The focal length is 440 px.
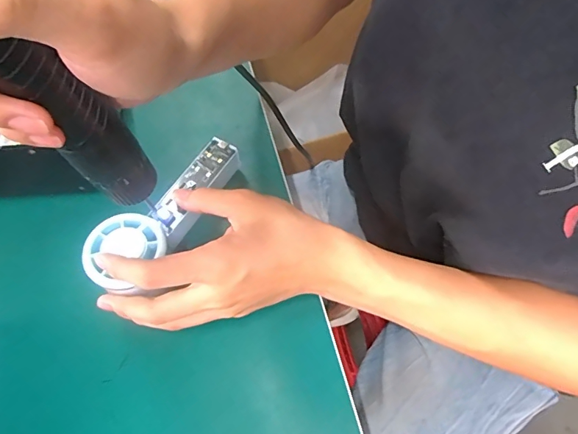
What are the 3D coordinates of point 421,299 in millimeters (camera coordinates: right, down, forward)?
(91, 57, 301)

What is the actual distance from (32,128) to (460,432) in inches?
16.67

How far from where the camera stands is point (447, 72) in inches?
11.07

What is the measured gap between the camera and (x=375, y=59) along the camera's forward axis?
32.7cm

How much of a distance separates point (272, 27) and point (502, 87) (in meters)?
0.152

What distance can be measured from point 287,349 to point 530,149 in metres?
0.217

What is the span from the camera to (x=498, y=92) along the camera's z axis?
251mm

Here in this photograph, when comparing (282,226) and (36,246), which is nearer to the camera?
(282,226)

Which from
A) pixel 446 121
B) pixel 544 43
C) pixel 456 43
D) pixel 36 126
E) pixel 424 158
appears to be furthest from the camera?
pixel 424 158

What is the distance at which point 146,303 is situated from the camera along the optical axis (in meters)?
0.303

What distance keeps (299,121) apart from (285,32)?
862 millimetres

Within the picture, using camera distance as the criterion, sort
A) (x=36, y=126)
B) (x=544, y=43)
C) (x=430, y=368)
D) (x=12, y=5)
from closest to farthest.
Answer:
(x=12, y=5)
(x=36, y=126)
(x=544, y=43)
(x=430, y=368)

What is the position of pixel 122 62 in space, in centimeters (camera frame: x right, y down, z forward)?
(-6.5, -6.0, 17.2)

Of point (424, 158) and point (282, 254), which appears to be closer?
point (282, 254)

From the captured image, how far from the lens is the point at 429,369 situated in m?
0.441

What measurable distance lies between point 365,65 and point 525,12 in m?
0.138

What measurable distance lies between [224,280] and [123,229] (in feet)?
0.293

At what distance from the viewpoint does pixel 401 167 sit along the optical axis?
375 millimetres

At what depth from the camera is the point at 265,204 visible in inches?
12.25

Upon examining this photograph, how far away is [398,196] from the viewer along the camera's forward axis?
39.9 centimetres

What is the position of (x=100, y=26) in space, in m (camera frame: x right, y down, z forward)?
(-0.067, -0.068, 0.156)

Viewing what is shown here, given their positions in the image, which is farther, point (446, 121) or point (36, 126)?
point (446, 121)

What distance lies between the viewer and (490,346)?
0.973 feet
